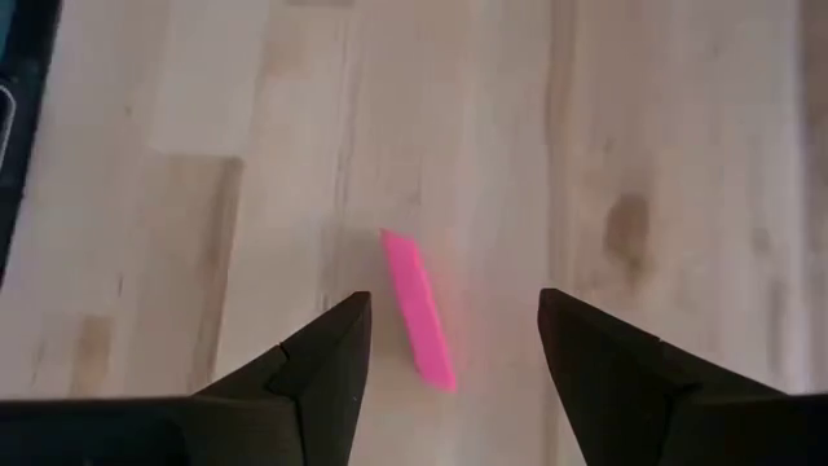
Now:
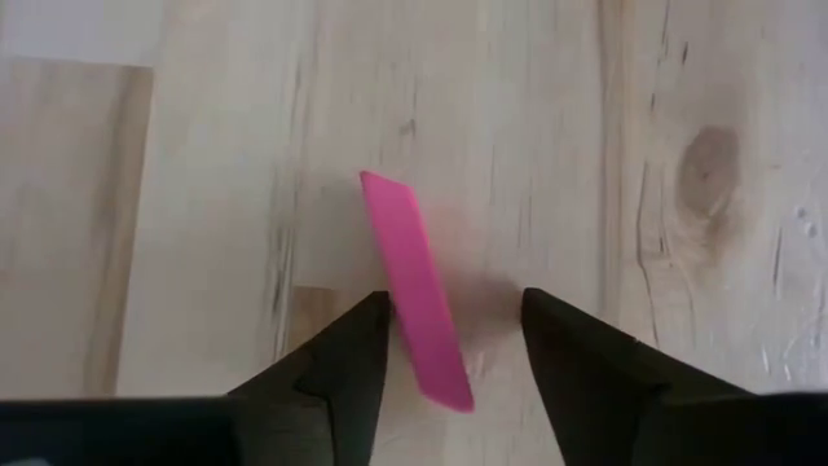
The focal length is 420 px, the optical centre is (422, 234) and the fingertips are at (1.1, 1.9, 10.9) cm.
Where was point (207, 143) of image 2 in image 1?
[277, 210]
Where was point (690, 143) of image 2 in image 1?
[613, 206]
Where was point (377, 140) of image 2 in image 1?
[393, 206]
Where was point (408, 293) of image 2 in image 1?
[413, 317]
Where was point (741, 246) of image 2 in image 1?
[653, 280]
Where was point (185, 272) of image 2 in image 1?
[261, 300]
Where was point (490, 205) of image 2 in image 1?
[473, 253]
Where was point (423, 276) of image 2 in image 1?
[424, 306]
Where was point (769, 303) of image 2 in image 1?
[676, 316]
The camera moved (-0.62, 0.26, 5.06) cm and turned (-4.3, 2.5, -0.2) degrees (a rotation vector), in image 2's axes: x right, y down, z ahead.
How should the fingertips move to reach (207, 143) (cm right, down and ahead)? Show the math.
In image 1: (277, 210)
Lens distortion: small
Corrected for the turn = (277, 210) rotated by (4.3, -2.5, 0.2) degrees = (255, 177)
Shift in x = 255 - 207 = 48 px
Pixels from centre = 255 - 422 = -167 px
Depth = (focal length · move right - pixels from centre · move ahead) / shift = (420 · (-0.62) - (-167) · 5.06) / 48 = (-260.4 - (-845.02)) / 48 = 584.62 / 48 = 12.2 cm
Right of the camera = (x - centre x) · depth / focal length = (207 - 422) · 12.2 / 420 = -6.2 cm
Down from the camera = (y - centre y) · depth / focal length = (143 - 234) · 12.2 / 420 = -2.6 cm
Offset = (right, down, depth) - fingertips = (-6.2, -2.6, 12.2) - (1.1, 1.9, 10.9) = (-7.3, -4.5, 1.3) cm
Is that point where the fingertips would close? no
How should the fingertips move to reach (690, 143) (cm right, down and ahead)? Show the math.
In image 1: (613, 206)
Lens distortion: small
Corrected for the turn = (613, 206) rotated by (4.3, -2.5, 0.2) degrees = (593, 176)
Shift in x = 593 - 690 = -97 px
Pixels from centre = 593 - 422 = 171 px
Depth = (focal length · move right - pixels from centre · move ahead) / shift = (420 · (-0.62) - 171 · 5.06) / (-97) = (-260.4 - 865.26) / (-97) = -1125.66 / (-97) = 11.6 cm
Right of the camera = (x - centre x) · depth / focal length = (690 - 422) · 11.6 / 420 = 7.4 cm
Down from the camera = (y - centre y) · depth / focal length = (143 - 234) · 11.6 / 420 = -2.5 cm
Offset = (right, down, depth) - fingertips = (7.4, -2.5, 11.6) - (1.1, 1.9, 10.9) = (6.3, -4.4, 0.7) cm
Is that point where the fingertips would close? no
